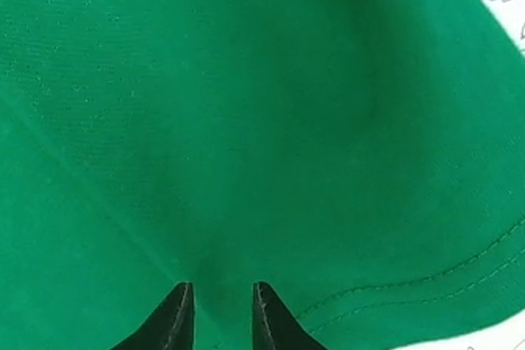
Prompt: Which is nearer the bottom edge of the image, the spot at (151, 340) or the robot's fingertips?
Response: the spot at (151, 340)

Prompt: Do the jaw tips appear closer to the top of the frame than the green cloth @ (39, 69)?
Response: no

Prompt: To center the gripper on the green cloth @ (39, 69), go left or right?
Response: left

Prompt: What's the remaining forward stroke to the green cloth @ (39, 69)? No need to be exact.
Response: approximately 0.04 meters

